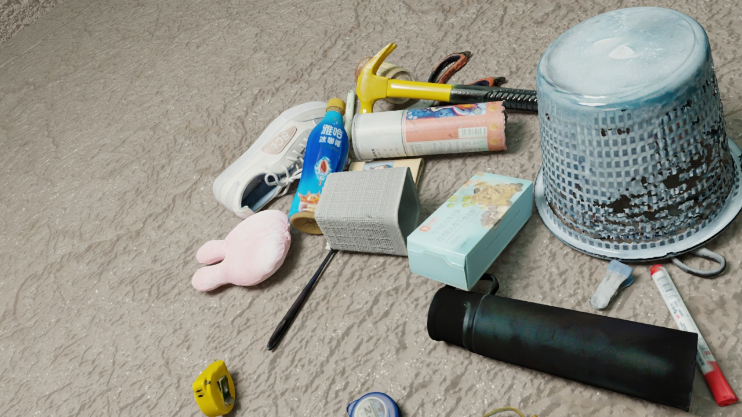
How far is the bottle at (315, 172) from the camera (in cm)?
79.1
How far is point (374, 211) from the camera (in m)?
0.649
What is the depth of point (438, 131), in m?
0.726
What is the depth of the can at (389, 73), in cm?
89.2
